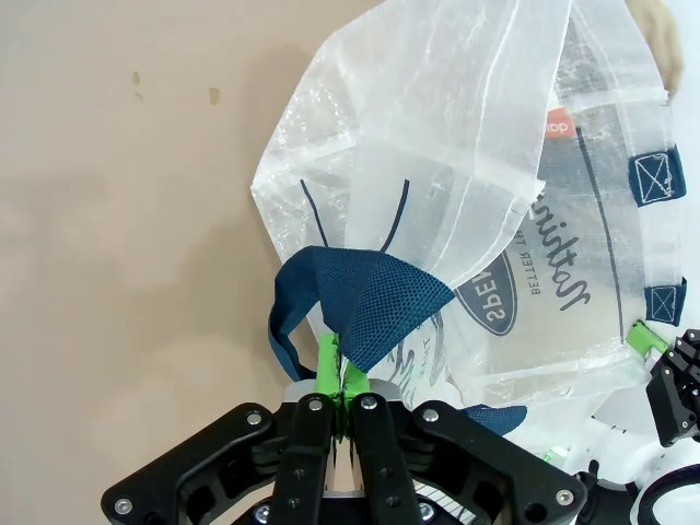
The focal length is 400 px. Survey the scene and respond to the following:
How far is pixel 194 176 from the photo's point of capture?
0.26 metres

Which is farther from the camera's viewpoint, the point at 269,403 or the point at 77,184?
the point at 269,403

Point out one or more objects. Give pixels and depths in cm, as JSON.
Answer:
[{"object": "navy handle", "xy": [354, 302], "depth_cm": 14.1}]

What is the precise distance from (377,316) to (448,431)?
5.1cm

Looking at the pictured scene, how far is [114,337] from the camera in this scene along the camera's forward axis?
0.24 meters

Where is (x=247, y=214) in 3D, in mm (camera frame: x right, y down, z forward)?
(-73, -38, 278)

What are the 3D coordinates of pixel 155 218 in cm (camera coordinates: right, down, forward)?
(-13.2, -3.4, 24.7)

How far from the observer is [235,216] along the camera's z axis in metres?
0.27

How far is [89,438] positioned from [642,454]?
0.83 meters

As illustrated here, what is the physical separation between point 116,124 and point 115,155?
2.2cm

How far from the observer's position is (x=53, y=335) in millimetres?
218

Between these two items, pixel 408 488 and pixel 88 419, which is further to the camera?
pixel 88 419

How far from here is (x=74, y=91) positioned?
0.675 ft

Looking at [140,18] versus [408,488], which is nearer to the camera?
[408,488]

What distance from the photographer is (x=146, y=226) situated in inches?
9.64

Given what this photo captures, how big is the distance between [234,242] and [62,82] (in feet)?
0.58

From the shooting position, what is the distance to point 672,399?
0.20 metres

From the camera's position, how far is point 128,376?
248mm
